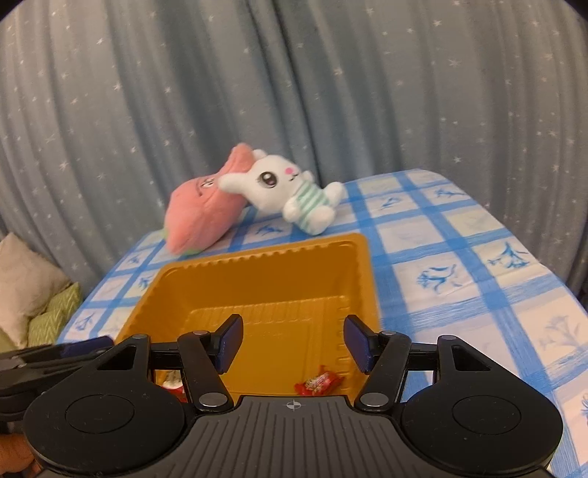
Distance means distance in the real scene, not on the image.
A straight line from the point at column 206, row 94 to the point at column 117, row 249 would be 603 millimeters long.
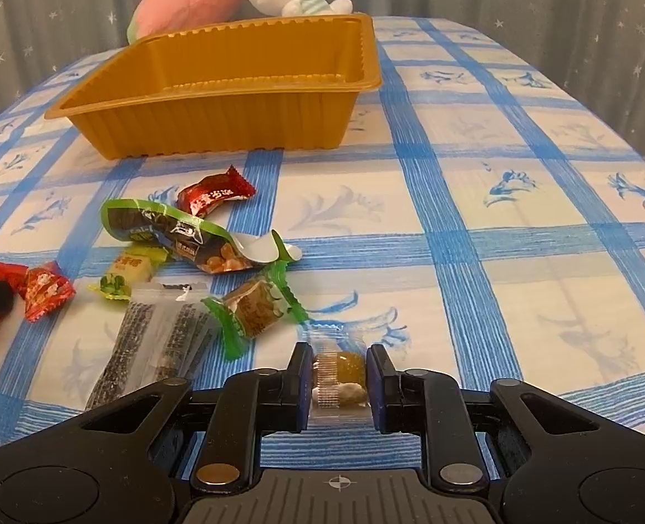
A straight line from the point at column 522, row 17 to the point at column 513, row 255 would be 782 millimeters long.
